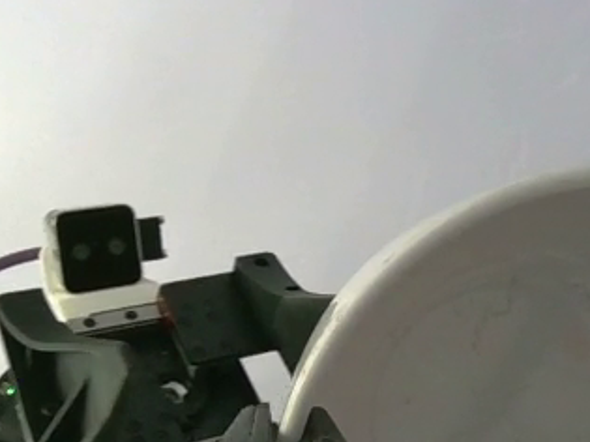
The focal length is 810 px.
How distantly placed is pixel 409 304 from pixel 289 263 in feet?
2.22

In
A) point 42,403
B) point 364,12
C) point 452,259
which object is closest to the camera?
point 452,259

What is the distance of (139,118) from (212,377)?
50.4cm

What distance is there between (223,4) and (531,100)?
0.30 m

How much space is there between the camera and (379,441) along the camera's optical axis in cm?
15.9

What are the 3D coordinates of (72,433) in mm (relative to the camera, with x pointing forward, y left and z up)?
(302, 85, -81)

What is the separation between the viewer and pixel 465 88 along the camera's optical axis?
0.77m

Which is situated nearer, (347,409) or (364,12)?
(347,409)

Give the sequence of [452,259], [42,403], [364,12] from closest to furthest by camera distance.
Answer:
[452,259] < [42,403] < [364,12]

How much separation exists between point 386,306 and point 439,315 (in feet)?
0.05

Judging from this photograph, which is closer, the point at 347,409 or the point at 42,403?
the point at 347,409

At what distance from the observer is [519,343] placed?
16.2 cm

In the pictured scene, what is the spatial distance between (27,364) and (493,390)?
222mm

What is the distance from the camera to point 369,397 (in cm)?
15.4

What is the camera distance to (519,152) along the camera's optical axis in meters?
0.77

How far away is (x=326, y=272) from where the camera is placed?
0.82m

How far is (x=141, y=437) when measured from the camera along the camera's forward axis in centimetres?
31.2

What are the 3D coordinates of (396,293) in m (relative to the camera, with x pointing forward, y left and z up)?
(0.144, -0.018, -0.013)

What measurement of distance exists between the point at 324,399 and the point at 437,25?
67.3 cm

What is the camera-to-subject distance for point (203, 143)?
82.1 cm

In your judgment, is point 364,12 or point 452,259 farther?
point 364,12

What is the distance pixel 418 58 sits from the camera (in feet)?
2.54

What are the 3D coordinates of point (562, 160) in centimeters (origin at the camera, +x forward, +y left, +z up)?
(76.9, -25.0, 5.5)
